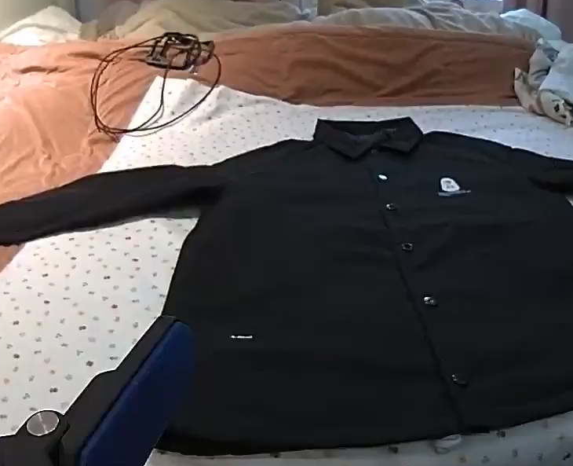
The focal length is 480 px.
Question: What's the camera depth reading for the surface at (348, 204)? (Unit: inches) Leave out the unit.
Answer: 24.9

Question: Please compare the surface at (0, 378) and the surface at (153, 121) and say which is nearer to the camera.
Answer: surface at (0, 378)

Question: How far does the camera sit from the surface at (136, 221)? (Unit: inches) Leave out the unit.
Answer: 24.6

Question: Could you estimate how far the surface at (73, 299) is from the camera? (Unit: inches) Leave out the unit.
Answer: 19.0

